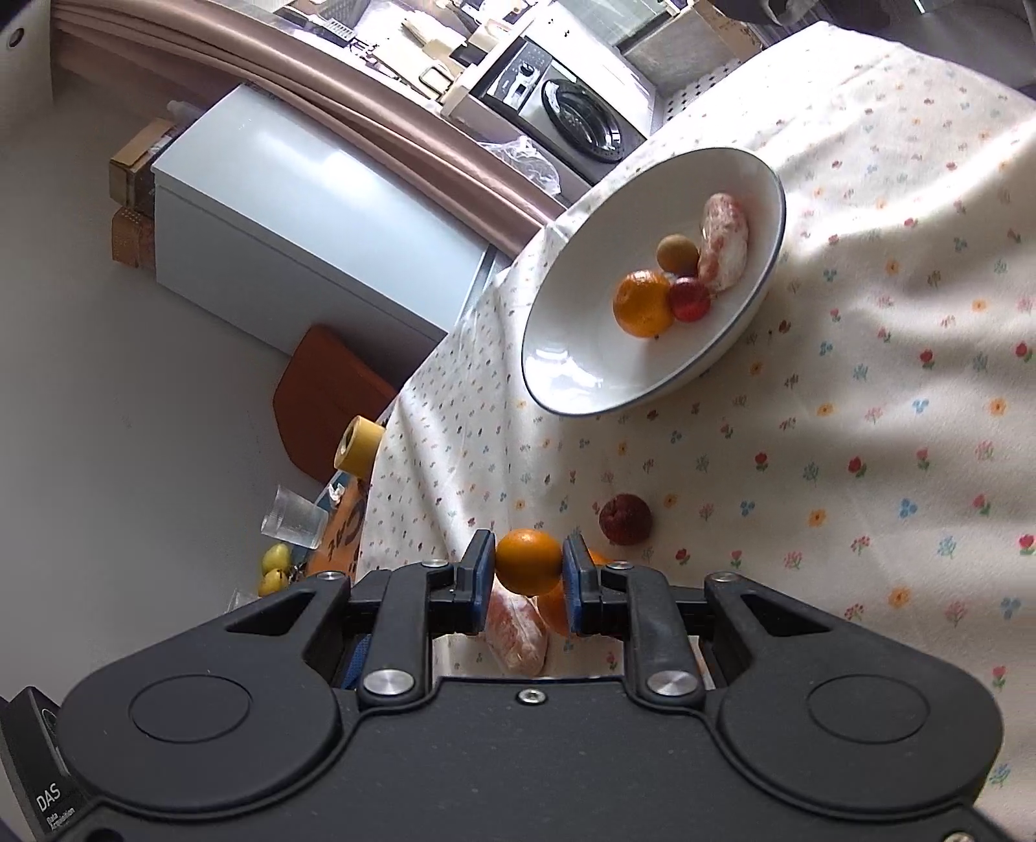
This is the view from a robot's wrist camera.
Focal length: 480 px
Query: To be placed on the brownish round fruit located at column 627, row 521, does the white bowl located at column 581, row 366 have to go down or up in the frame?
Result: down
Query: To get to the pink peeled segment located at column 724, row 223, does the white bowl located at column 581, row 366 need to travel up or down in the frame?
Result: up
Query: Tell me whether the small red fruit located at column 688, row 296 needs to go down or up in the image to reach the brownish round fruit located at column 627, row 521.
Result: down
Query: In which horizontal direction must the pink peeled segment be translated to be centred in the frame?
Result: left
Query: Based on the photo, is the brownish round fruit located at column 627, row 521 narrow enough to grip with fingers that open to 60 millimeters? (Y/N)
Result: Y
